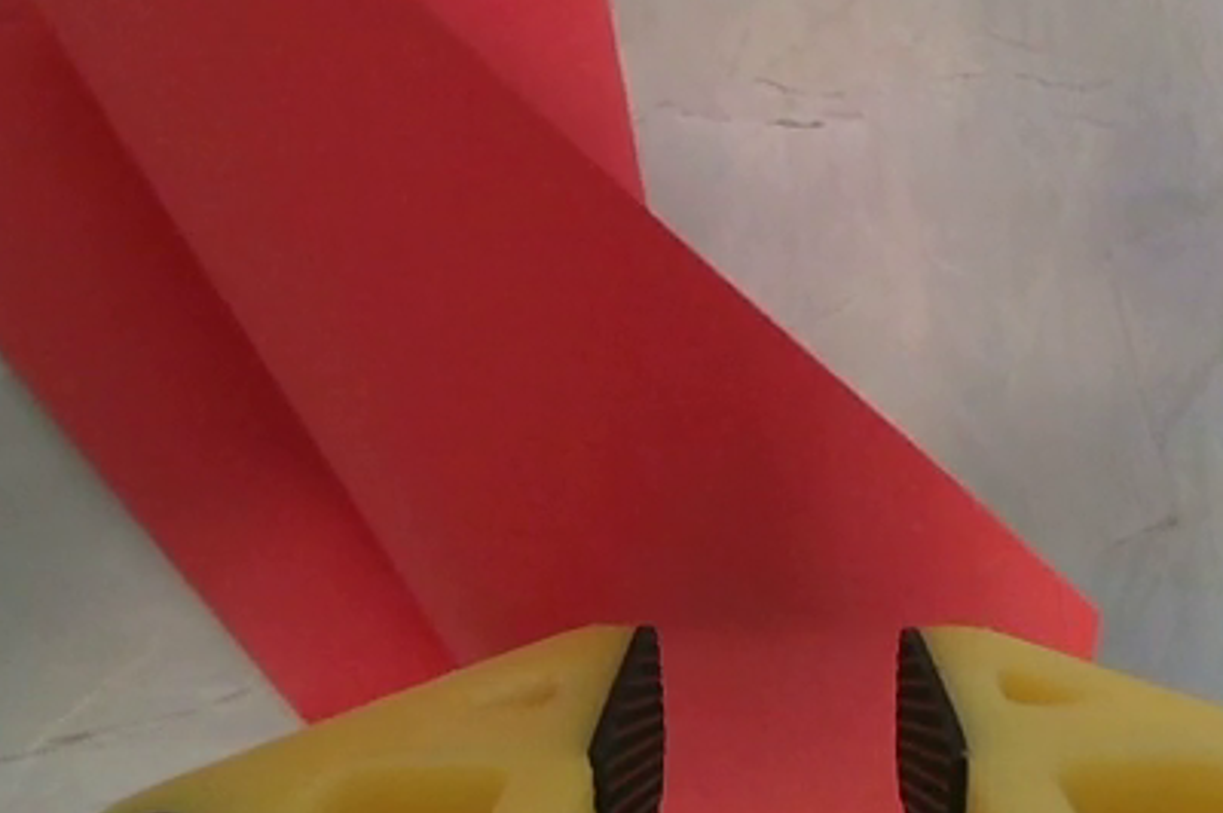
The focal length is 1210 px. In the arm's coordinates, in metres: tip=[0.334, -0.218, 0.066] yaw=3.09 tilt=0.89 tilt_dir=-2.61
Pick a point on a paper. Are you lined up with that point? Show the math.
Paper: pixel (420, 258)
Going straight down, the gripper lands at: (534, 598)
Offset right in the picture ≈ -0.010 m
Offset up in the picture ≈ 0.033 m
Picture right, in the arm's axes = (cos(yaw), sin(yaw)) = (cos(3.09), sin(3.09)) = (-0.999, 0.052)
Picture up, in the arm's axes = (-sin(yaw), cos(yaw)) = (-0.052, -0.999)
Move = offset right × picture right + offset up × picture up = -0.010 × (-0.999, 0.052) + 0.033 × (-0.052, -0.999) = (0.008, -0.033) m
New position = tip + move = (0.334, -0.218) + (0.008, -0.033) = (0.342, -0.251) m
Distance to move = √(0.008² + (-0.033)²) = 0.034 m
Lined up (within 0.02 m)? 0.034 ≥ 0.02, so no
